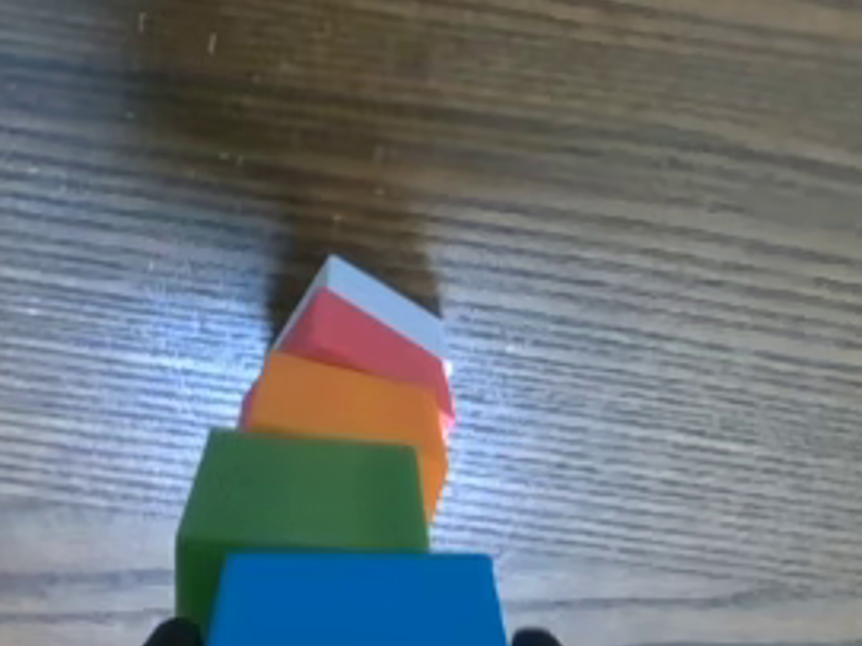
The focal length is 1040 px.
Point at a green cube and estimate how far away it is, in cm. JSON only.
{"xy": [294, 494], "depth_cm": 10.8}
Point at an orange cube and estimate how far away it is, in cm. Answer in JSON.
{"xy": [329, 402], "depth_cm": 14.1}
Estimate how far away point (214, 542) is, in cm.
10.2
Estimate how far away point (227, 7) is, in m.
0.185
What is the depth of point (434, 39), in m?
0.186
